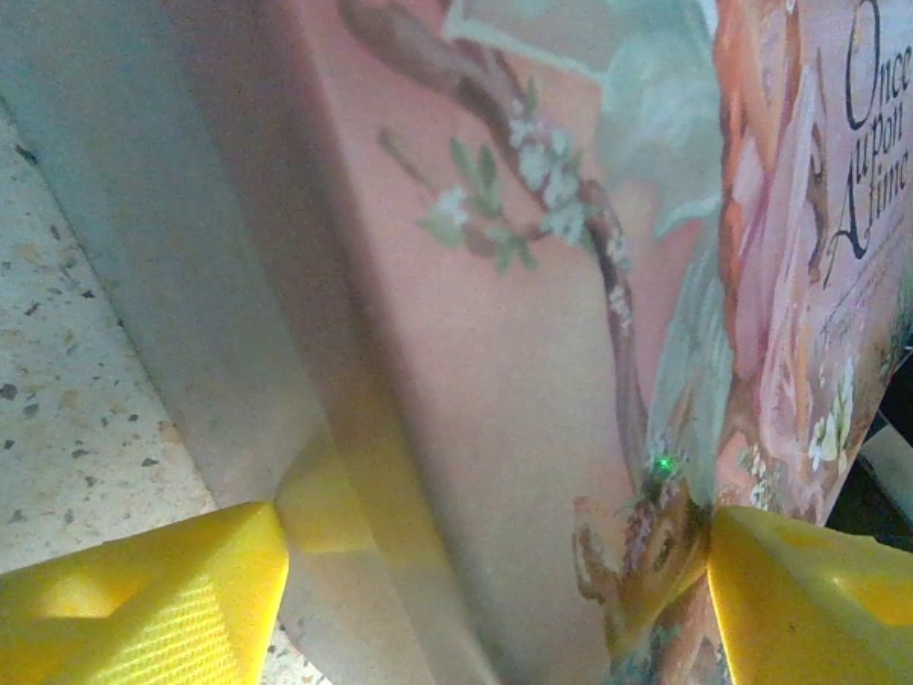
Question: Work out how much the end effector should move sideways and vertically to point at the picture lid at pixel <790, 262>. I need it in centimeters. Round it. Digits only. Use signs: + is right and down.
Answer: 5, -3

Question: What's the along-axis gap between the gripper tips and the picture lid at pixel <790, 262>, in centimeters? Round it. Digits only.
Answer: 3

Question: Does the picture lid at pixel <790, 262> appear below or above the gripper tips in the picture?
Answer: above

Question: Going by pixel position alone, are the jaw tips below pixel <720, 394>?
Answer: yes

